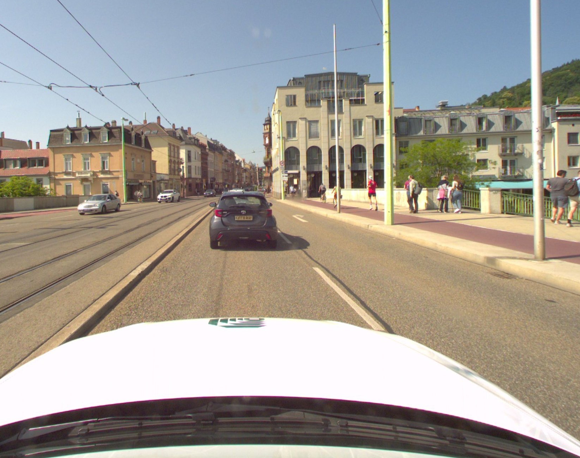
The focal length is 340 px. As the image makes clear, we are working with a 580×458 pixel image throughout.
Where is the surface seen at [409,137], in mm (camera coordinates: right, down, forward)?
(15077, -11979, 46869)

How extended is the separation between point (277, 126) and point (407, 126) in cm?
1685

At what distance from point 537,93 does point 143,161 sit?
53.2 meters

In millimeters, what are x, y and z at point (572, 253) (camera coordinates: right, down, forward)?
(5228, 376, 7650)

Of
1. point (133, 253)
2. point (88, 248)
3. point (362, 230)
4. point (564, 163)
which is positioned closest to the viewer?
point (133, 253)

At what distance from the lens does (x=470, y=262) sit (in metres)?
7.80

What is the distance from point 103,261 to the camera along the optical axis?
264 inches

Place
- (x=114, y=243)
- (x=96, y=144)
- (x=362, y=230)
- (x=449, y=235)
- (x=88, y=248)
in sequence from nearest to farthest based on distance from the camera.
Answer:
1. (x=88, y=248)
2. (x=114, y=243)
3. (x=449, y=235)
4. (x=362, y=230)
5. (x=96, y=144)

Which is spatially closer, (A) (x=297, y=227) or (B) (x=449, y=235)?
(B) (x=449, y=235)

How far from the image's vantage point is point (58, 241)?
9.33 meters

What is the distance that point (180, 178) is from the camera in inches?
2801

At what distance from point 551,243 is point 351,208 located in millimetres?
13239

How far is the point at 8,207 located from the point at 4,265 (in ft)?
84.2

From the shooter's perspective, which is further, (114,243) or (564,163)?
(564,163)

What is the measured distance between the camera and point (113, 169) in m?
43.6

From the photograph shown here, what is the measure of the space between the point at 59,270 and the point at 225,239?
12.0 ft

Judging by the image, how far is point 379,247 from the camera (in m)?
9.34

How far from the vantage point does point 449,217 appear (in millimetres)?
14855

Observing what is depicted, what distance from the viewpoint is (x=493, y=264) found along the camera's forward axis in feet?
24.3

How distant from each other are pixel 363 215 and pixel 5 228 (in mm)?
16600

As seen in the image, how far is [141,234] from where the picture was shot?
10923 mm

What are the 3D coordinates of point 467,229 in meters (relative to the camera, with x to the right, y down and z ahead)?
(5.14, -0.08, 11.41)

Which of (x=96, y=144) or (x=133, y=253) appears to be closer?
(x=133, y=253)
